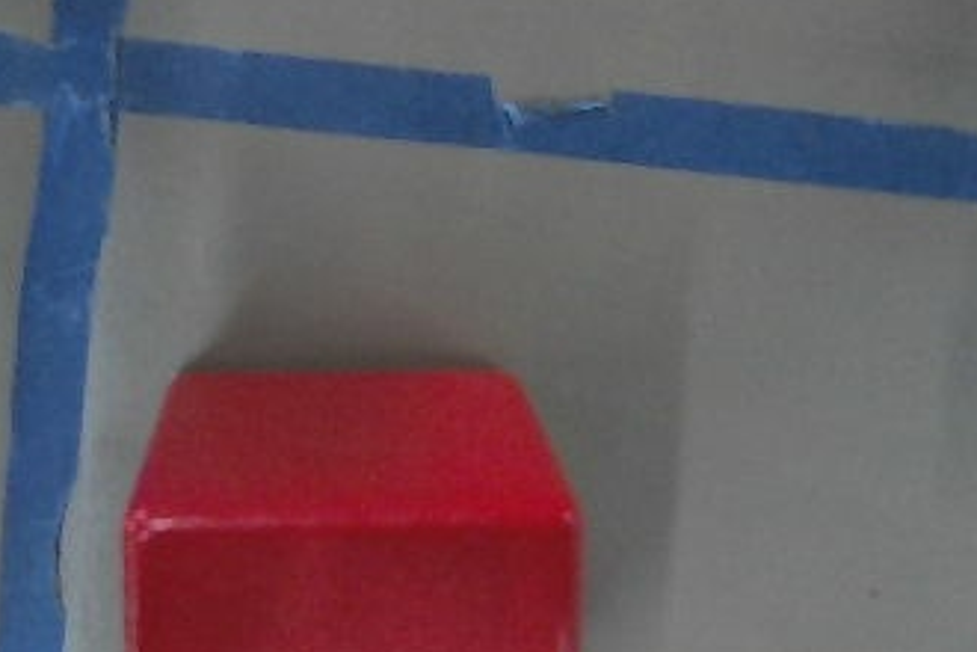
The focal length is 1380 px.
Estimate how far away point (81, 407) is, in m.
0.194
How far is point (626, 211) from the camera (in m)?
0.191
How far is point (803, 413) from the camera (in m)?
0.198
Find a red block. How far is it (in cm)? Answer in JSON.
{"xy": [350, 540], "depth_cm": 14.8}
